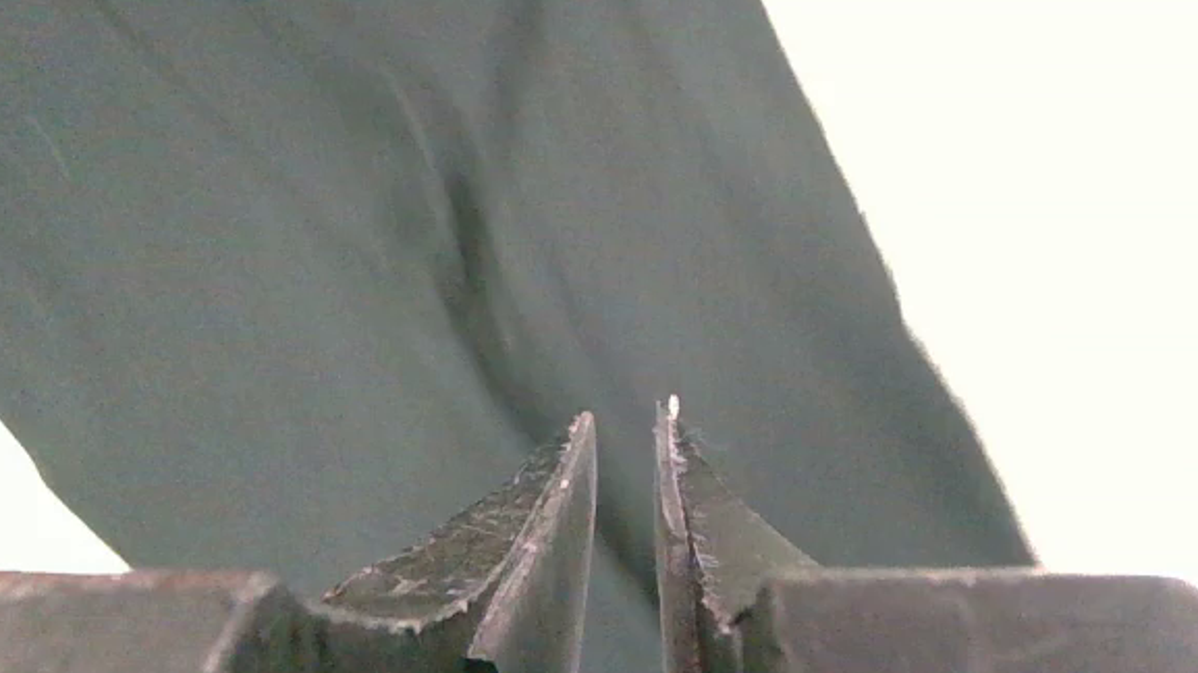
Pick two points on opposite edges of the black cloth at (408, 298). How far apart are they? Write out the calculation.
Actual span ≈ 26.2 cm
Opposite edges: (44, 477), (807, 104)
Apparent span = √((807 − 44)² + (477 − 104)²) = 849 px
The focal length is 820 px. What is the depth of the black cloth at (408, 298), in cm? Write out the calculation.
Depth = focal length × actual span / apparent span = 820 × 26.2 / 849 = 25.3 cm
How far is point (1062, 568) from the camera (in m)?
0.324
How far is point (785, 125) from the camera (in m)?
0.272
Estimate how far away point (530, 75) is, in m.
0.252
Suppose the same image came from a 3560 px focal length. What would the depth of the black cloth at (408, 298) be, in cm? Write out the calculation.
Depth = focal length × actual span / apparent span = 3560 × 26.2 / 849 = 109.9 cm
